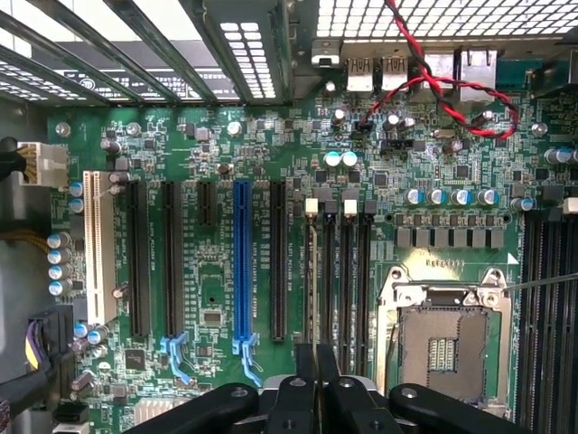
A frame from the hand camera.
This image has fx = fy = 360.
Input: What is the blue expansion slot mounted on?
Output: The green circuit board
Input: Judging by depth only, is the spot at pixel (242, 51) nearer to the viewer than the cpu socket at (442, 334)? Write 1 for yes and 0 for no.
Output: 1
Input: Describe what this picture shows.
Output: A black gripper reaches in from the bottom over a green computer motherboard inside a metal case, with expansion slots, memory slots and a processor socket in view.
